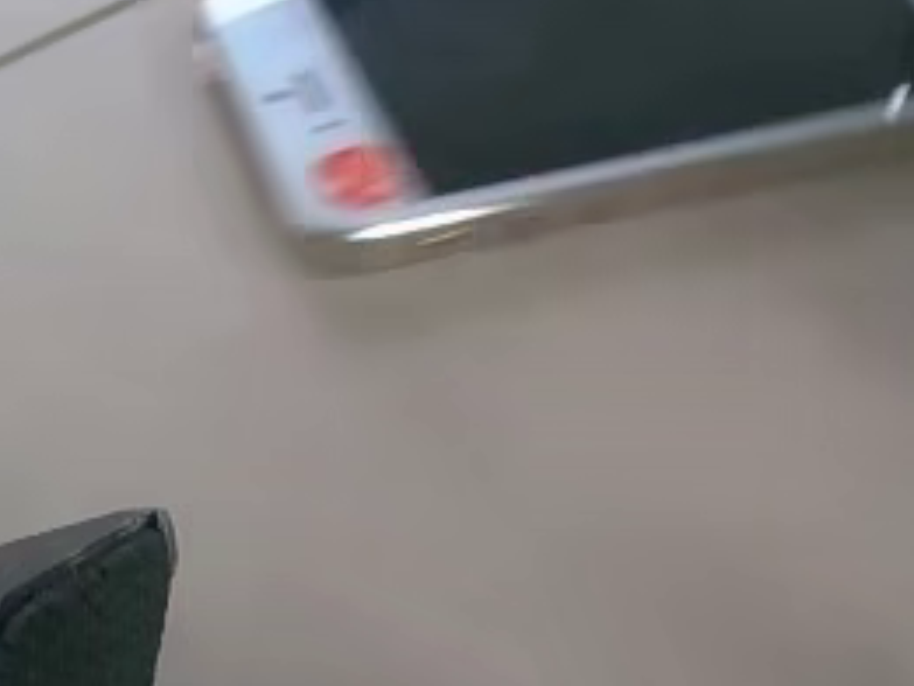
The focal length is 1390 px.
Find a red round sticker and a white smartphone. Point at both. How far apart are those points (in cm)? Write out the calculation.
Red round sticker: pixel (362, 173), depth ≈ 16.8 cm
White smartphone: pixel (414, 103), depth ≈ 17.6 cm
Gap across the image ≈ 1.2 cm
Depth gap = 17.6 − 16.8 = 0.8 cm
Distance = √(gap across the image² + depth gap²) = √(1.2² + 0.8²) = 1.4 cm
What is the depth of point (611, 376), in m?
0.154
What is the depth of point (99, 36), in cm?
18.7
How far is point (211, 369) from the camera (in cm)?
15.0
